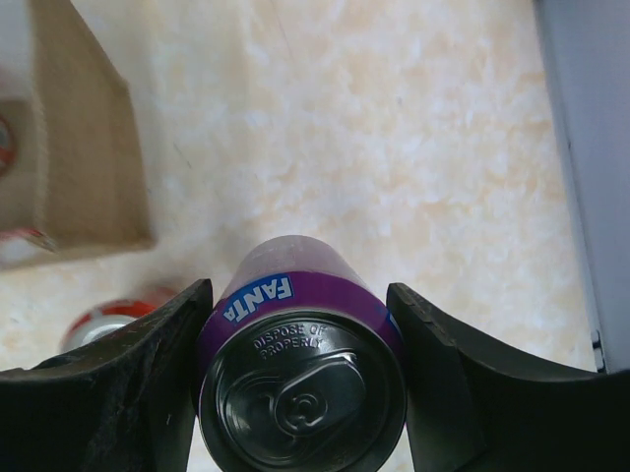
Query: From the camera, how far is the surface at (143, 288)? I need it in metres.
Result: 0.305 metres, roughly.
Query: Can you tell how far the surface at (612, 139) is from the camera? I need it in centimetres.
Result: Around 40.4 centimetres.
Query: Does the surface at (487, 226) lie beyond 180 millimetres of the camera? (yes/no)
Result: Yes
